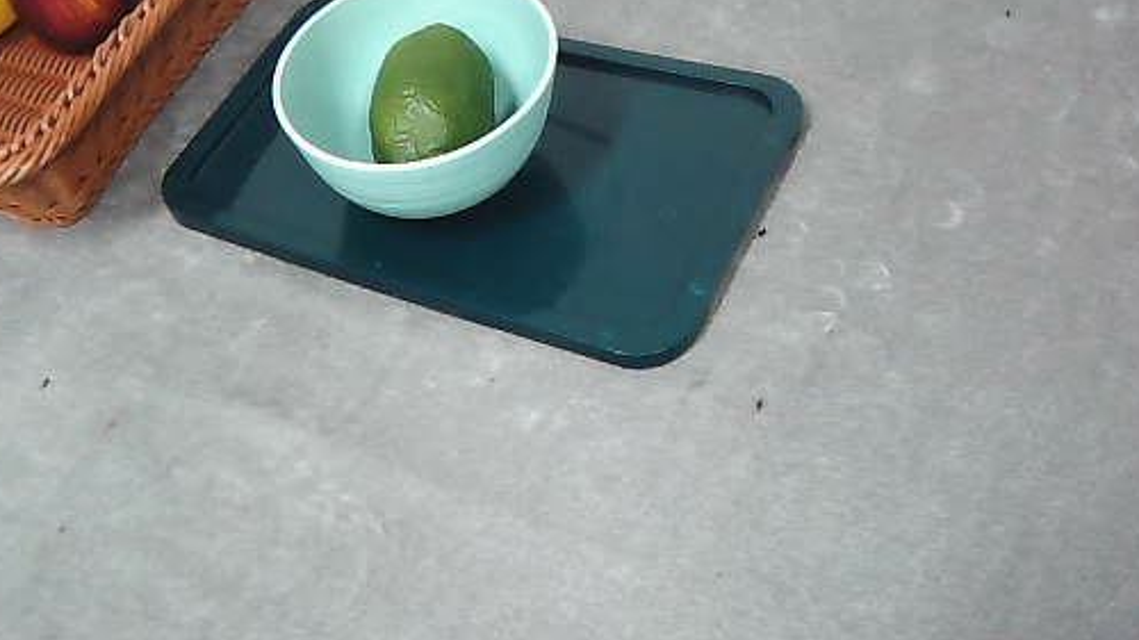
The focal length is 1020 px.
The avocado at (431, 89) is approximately 51 millimeters in width.
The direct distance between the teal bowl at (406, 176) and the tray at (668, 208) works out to 116 millimeters.
